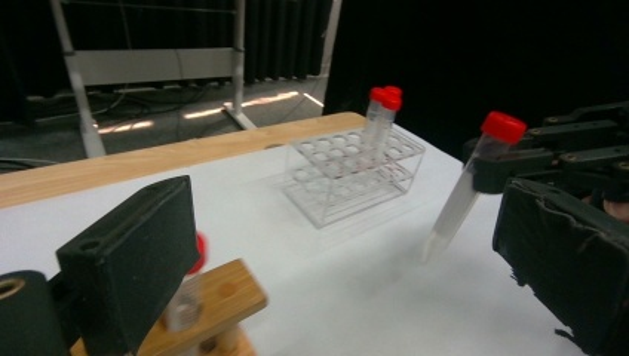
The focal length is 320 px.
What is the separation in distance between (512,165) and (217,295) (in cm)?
18.1

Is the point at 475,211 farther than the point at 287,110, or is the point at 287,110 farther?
the point at 287,110

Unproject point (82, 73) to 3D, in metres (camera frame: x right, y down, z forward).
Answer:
(-1.014, -0.461, 1.395)

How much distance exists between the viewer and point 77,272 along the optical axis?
0.055 metres

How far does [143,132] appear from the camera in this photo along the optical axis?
1625 mm

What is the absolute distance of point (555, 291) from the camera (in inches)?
2.77

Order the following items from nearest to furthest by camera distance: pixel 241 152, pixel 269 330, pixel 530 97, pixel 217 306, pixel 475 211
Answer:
pixel 217 306 < pixel 269 330 < pixel 475 211 < pixel 241 152 < pixel 530 97

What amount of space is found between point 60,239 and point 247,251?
17.0 centimetres

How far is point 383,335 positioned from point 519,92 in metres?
0.942

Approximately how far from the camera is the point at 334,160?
0.351 meters

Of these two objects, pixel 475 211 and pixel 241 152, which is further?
pixel 241 152

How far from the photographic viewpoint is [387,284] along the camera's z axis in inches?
12.29

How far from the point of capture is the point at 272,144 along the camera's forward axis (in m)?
0.539

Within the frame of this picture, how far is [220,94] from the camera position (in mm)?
2160

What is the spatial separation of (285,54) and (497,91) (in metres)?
1.804

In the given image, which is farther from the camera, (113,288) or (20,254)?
(20,254)

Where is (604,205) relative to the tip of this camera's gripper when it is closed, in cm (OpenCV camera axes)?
(14.7, 0.7, 6.0)

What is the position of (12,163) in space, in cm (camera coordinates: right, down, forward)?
(-122.5, -6.1, 129.8)

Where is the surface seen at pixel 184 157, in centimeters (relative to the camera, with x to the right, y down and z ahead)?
(-18.9, -3.0, 46.7)

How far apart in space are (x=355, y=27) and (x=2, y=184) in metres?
1.350

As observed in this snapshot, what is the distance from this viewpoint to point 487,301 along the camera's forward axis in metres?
0.313

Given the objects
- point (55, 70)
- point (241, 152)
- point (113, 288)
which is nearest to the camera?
point (113, 288)

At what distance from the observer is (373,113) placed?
39.9 centimetres

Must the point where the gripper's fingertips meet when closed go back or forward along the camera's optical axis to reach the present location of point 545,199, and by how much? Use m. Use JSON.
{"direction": "back", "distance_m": 0.040}

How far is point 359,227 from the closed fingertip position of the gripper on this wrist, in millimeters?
267

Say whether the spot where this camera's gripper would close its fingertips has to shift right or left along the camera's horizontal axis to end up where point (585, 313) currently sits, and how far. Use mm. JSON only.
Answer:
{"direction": "right", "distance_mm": 44}

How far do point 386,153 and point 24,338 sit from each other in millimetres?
369
